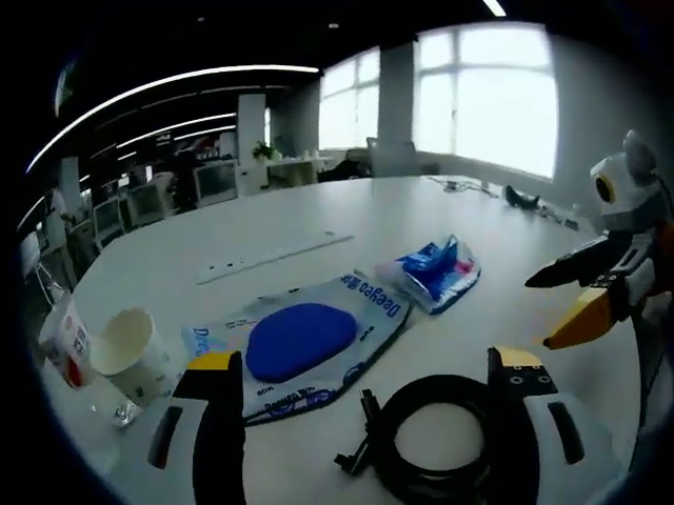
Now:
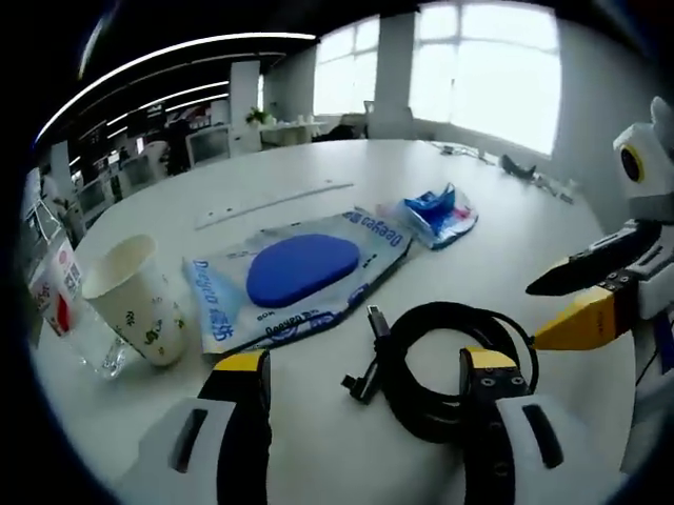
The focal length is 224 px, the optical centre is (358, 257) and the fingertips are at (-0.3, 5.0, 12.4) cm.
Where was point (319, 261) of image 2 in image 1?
[316, 335]
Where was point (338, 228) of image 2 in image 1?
[336, 296]
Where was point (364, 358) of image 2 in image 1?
[357, 435]
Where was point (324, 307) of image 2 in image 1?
[321, 385]
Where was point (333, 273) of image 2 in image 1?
[330, 347]
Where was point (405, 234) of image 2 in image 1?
[403, 302]
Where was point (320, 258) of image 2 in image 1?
[317, 331]
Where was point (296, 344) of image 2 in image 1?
[293, 419]
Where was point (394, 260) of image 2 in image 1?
[391, 333]
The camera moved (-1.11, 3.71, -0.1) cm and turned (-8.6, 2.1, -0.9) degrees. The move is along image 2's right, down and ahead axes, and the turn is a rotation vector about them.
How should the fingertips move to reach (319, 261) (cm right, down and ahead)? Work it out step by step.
In image 1: (316, 335)
Lens distortion: too large to triangulate
Depth ≈ 20.0 cm
Right of the camera = (x - centre x) · depth / focal length = (319 - 358) · 20.0 / 224 = -3.5 cm
Down from the camera = (y - centre y) · depth / focal length = (261 - 257) · 20.0 / 224 = 0.4 cm
Offset = (right, down, depth) - fingertips = (-3.5, 0.4, 20.0) - (-0.3, 5.0, 12.4) = (-3.2, -4.6, 7.6) cm
Between the fingers? no
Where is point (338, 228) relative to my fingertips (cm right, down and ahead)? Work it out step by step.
In image 1: (336, 296)
Lens distortion: small
Without the rotation = (336, 296) rotated by (8.6, -2.1, 0.9) degrees = (328, 262)
Shift in y = 262 - 228 = 34 px
Pixels from centre = 262 - 257 = 5 px
Depth = (focal length · move down - pixels from centre · move ahead) / shift = (224 · 3.71 - 5 · (-0.1)) / 34 = (831.04 - (-0.5)) / 34 = 831.54 / 34 = 24.5 cm
Right of the camera = (x - centre x) · depth / focal length = (338 - 358) · 24.5 / 224 = -2.2 cm
Down from the camera = (y - centre y) · depth / focal length = (228 - 257) · 24.5 / 224 = -3.2 cm
Offset = (right, down, depth) - fingertips = (-2.2, -3.2, 24.5) - (-0.3, 5.0, 12.4) = (-1.9, -8.2, 12.1) cm
Between the fingers? no
